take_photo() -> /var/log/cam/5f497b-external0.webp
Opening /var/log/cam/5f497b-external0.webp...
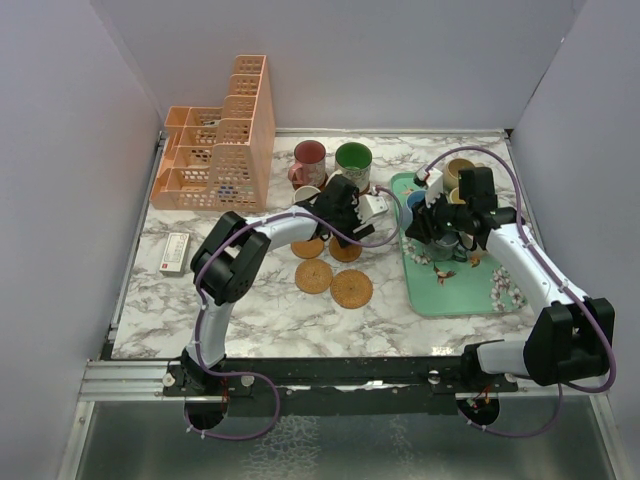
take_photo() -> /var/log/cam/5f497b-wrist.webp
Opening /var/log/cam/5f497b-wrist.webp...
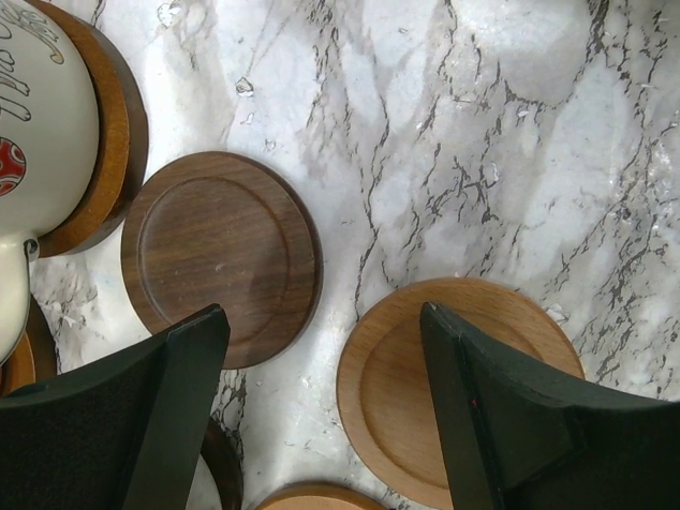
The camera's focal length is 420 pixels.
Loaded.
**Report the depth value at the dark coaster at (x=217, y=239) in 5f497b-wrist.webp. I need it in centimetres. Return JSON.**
{"result_cm": 17.1}

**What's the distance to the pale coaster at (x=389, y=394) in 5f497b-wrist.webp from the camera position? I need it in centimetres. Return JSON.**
{"result_cm": 15.5}

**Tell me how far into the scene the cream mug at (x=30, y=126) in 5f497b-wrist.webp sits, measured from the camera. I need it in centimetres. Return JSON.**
{"result_cm": 14.2}

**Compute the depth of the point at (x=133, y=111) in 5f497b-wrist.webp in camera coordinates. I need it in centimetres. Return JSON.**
{"result_cm": 17.3}

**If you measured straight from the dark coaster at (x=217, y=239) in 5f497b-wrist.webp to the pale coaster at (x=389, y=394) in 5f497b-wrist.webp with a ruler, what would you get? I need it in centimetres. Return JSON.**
{"result_cm": 9.1}

